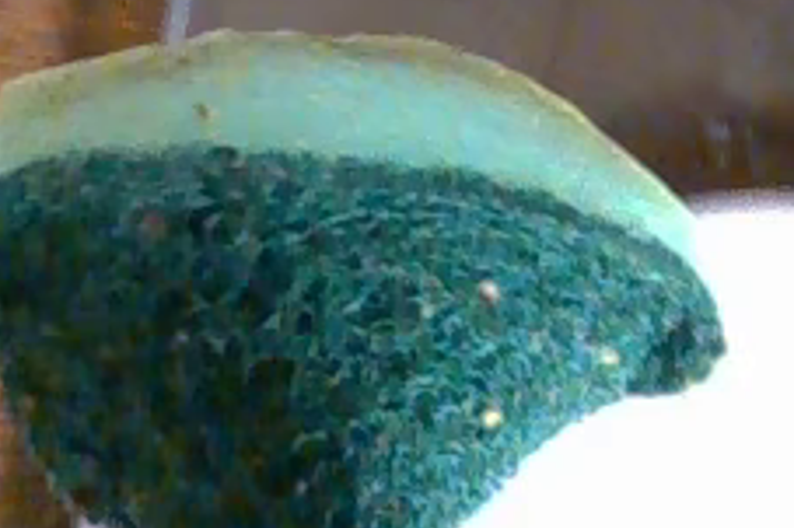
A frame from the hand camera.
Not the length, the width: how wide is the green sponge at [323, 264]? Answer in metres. About 0.045m across.
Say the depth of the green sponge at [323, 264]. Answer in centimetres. It's about 7.4cm away.
